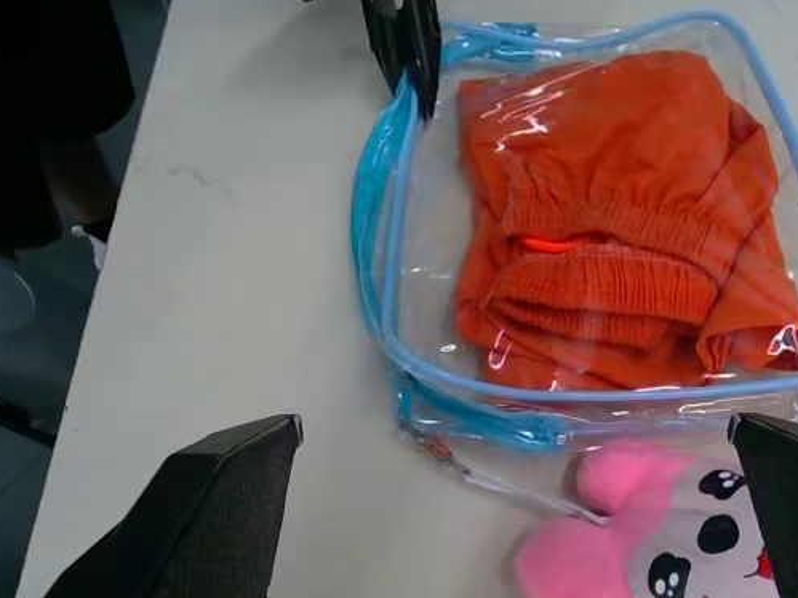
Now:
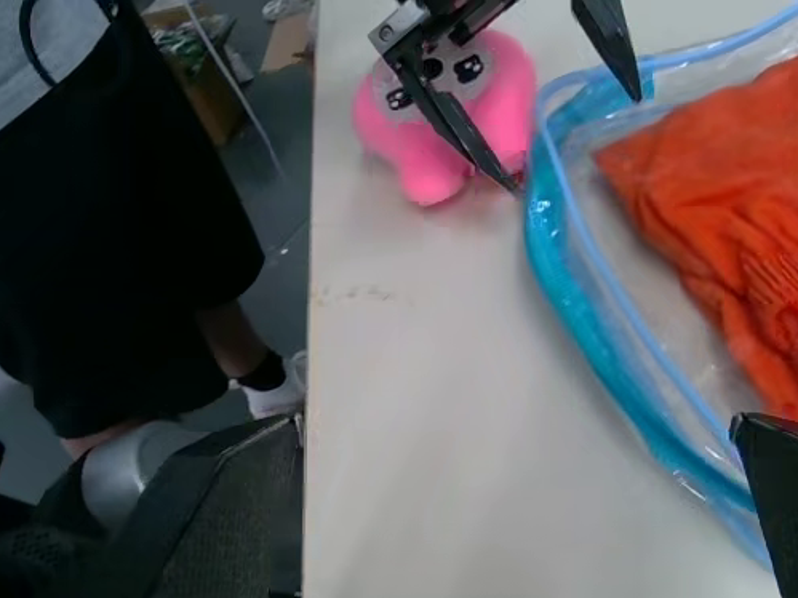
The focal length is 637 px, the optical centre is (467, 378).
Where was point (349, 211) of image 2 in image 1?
[194, 91]
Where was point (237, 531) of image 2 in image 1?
on the gripper
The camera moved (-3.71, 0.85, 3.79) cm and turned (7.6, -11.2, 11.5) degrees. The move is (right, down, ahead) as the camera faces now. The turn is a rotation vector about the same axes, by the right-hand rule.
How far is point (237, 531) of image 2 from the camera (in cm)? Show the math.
Same point in image 1: it moves with the camera, so can't triangulate
Depth by eye ≈ 7.7 cm
